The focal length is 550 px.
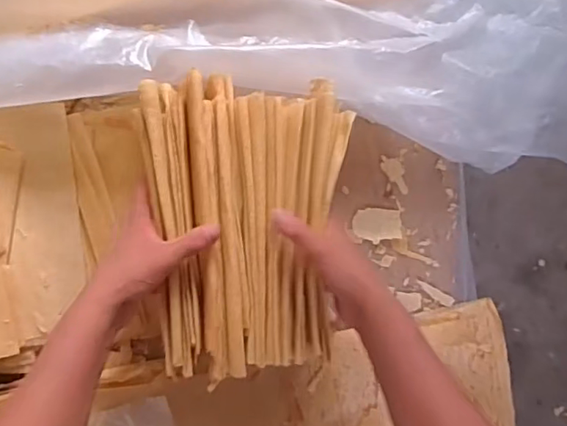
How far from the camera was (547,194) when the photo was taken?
120.7 cm

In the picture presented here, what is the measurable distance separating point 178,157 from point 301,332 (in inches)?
8.31

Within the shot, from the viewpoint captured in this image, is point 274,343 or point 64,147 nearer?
point 274,343

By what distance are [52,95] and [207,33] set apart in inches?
6.51

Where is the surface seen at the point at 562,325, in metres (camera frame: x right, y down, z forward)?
(0.633, 0.253, 1.237)

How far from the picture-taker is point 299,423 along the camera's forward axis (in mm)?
638

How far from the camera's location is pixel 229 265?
1.706ft

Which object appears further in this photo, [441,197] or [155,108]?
[441,197]

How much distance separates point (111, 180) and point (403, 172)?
343 millimetres

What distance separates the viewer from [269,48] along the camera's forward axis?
1.821ft

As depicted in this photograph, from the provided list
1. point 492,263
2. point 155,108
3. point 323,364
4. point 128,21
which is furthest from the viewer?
point 492,263

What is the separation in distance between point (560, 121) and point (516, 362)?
0.773 meters

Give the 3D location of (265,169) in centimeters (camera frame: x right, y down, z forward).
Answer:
(-1.7, -4.2, 52.8)

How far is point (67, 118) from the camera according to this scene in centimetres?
59.8

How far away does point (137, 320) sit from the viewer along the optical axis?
2.078 feet

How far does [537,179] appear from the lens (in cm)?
119.6

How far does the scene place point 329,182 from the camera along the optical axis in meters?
0.536

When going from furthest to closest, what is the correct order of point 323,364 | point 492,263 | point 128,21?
point 492,263, point 323,364, point 128,21

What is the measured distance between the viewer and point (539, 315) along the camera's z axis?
1.224 meters

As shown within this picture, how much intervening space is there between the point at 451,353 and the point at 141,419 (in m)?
0.374

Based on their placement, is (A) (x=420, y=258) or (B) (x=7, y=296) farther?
(A) (x=420, y=258)

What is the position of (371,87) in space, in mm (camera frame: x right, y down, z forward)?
(92, -131, 573)

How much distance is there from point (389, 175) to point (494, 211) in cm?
63.4
